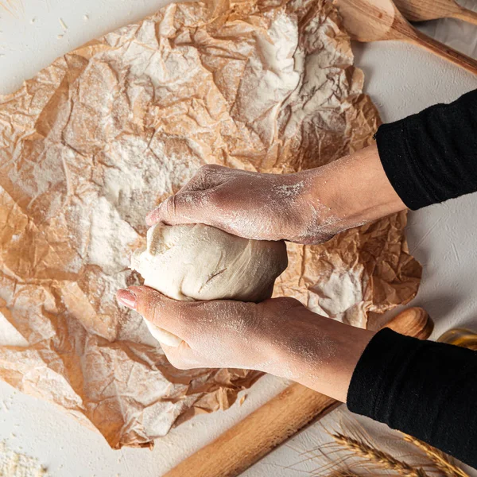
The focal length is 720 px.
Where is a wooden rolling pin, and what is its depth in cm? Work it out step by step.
Position in the image: (278, 417)
Endpoints: (166, 475), (428, 317)
Apparent span = √((428 − 166)² + (475 − 317)²) = 306 px
Physical span ≈ 33.1 cm
Distance from the camera = focal length × physical span ÷ apparent span = 720 × 33.1 ÷ 306 = 77.9 cm
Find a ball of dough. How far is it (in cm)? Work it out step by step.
Position in the image: (207, 266)
Endpoints: (131, 266), (285, 266)
Apparent span = 285 − 131 = 154 px
Physical span ≈ 13.5 cm
Distance from the camera = focal length × physical span ÷ apparent span = 720 × 13.5 ÷ 154 = 63.1 cm
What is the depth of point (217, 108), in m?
0.746
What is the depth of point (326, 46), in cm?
75.2
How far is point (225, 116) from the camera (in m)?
0.745
